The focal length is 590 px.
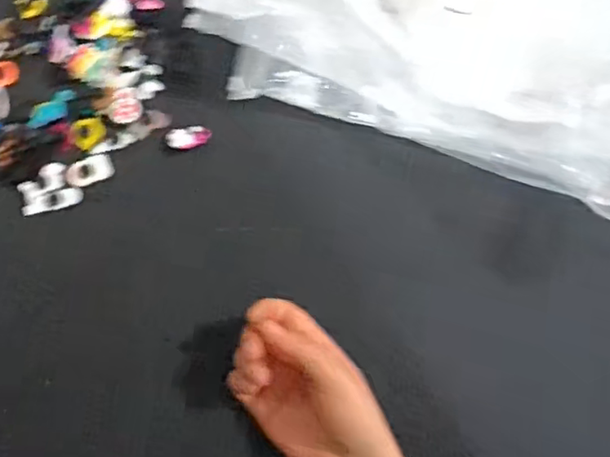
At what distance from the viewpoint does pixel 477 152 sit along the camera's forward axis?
0.498 metres

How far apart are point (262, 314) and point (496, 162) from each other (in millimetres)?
226

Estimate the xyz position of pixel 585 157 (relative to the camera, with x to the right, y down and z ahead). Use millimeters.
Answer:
(204, -58, 475)

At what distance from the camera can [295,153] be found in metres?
0.520

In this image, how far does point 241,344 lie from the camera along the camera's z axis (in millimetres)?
405

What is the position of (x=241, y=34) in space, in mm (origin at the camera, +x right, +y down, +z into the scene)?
(-57, -169, 491)

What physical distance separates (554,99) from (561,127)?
0.082 feet

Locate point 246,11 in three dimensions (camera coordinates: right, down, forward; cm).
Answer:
(-4.8, -17.3, 44.7)

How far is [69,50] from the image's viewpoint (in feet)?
1.524

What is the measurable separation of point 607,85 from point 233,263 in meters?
0.334

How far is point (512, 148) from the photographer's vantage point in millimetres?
495

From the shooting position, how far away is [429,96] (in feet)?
1.657

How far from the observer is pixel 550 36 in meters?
0.506

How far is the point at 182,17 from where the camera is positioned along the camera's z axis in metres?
0.494

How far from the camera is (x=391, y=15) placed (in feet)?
1.559
